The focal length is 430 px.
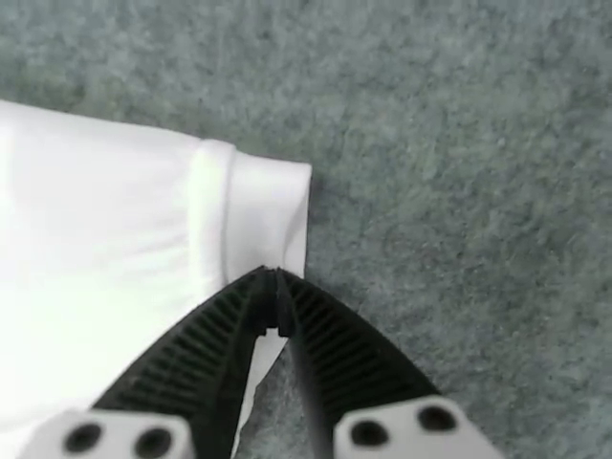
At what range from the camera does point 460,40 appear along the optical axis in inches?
3.92

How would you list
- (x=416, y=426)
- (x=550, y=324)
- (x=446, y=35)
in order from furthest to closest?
(x=550, y=324) > (x=446, y=35) > (x=416, y=426)

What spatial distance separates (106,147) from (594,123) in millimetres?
119

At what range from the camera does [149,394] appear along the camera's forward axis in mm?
83

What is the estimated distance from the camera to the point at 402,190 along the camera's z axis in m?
0.112

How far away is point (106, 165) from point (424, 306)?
92mm

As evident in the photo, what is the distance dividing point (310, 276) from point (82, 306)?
0.205 feet

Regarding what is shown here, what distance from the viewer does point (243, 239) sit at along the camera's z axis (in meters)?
0.115

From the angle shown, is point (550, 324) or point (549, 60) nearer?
point (549, 60)

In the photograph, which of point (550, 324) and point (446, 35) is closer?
point (446, 35)

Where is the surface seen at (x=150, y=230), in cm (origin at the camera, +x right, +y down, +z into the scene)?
(-3.9, 0.2, 11.2)

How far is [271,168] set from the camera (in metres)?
0.108

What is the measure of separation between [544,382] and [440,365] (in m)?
0.034

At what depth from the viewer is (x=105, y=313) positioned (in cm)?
12.0

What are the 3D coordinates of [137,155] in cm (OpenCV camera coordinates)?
(-4.0, -1.7, 10.5)

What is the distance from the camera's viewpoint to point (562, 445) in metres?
0.144

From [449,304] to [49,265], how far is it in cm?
10.9

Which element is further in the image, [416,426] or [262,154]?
[262,154]

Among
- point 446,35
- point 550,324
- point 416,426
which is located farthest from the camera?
point 550,324

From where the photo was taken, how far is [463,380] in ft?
0.438

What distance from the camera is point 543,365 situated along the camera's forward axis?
0.435 feet

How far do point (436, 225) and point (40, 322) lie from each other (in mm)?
111

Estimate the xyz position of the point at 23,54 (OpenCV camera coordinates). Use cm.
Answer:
(-6.2, -3.8, 9.8)
